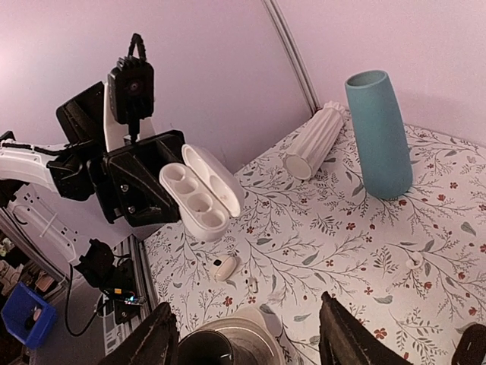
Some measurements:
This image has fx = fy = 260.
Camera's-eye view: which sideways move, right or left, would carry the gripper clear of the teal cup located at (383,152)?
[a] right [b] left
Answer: [b]
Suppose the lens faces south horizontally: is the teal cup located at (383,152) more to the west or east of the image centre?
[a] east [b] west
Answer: [b]
